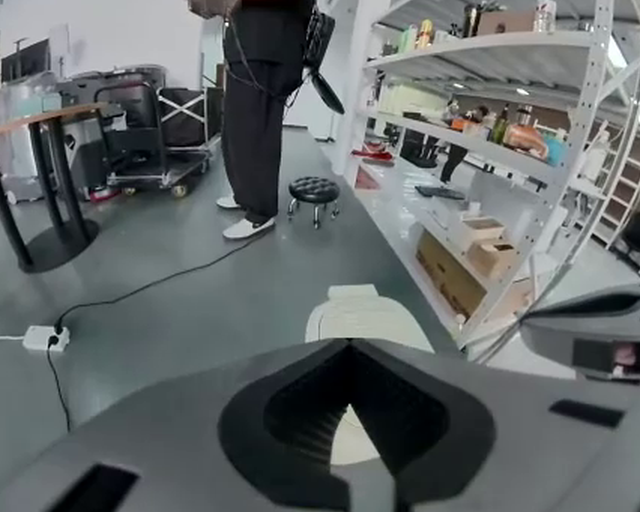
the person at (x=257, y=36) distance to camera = 645 mm.
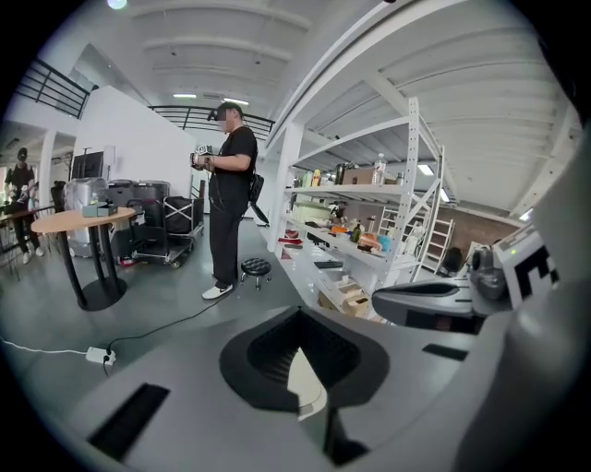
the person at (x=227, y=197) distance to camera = 968 mm.
